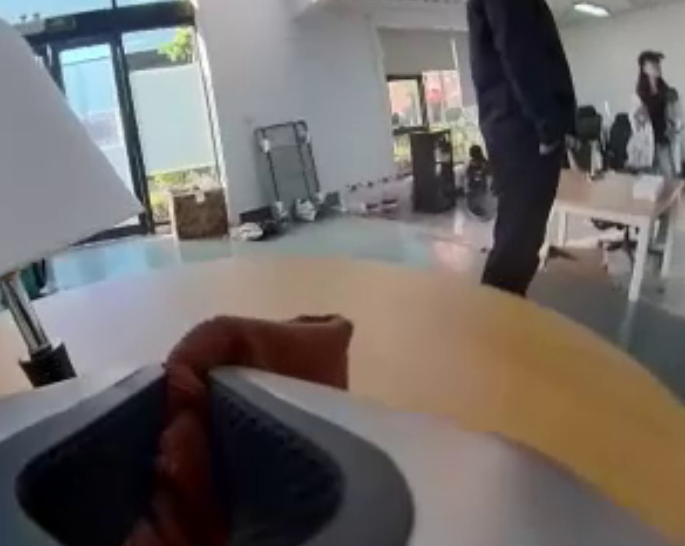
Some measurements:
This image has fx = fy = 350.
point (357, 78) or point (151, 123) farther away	point (357, 78)
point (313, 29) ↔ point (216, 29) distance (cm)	116
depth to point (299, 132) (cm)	374
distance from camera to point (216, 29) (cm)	300
